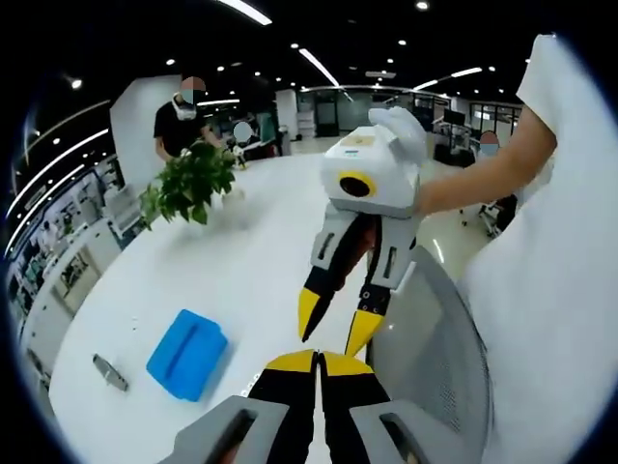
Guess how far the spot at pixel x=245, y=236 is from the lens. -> about 64.4cm
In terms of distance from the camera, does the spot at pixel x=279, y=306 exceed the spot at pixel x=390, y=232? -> yes
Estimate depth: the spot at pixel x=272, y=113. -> about 157.7cm
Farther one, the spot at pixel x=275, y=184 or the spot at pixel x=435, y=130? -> the spot at pixel x=435, y=130
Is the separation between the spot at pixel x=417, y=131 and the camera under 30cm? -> yes
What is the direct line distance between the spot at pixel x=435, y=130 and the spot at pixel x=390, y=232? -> about 556.2cm
